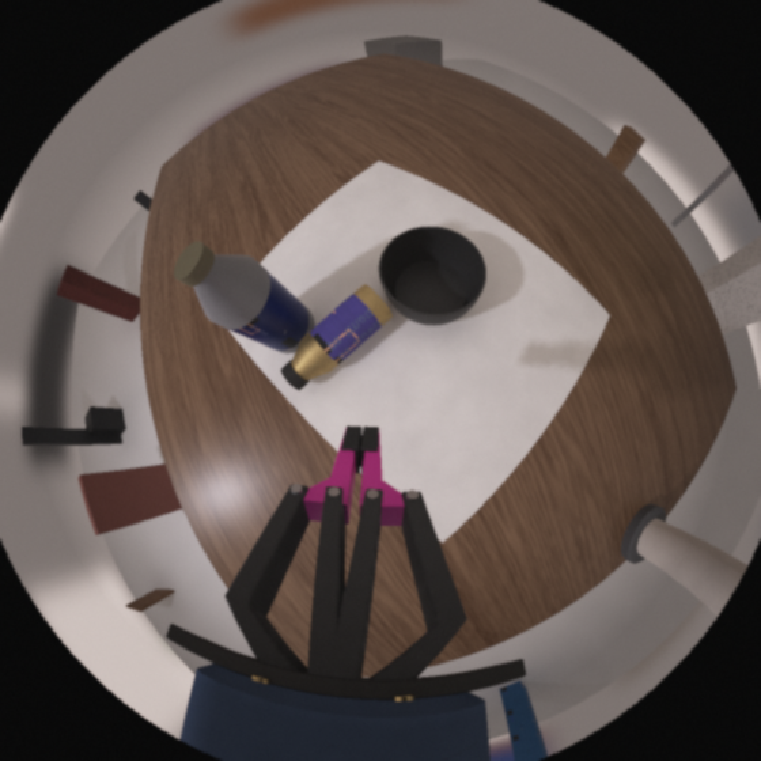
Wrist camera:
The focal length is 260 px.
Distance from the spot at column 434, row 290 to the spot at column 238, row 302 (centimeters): 19.6
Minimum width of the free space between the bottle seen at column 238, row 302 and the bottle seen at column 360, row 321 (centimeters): 0.7
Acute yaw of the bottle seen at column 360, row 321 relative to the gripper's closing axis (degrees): 42
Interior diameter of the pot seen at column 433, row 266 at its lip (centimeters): 9.7
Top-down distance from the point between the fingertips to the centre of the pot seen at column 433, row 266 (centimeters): 15.2
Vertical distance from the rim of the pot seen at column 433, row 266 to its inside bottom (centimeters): 5.0
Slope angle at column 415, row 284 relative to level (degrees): 0
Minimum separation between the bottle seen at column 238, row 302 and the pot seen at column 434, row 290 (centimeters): 8.5
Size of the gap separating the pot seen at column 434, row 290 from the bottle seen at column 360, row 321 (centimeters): 0.5
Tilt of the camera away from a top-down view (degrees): 11
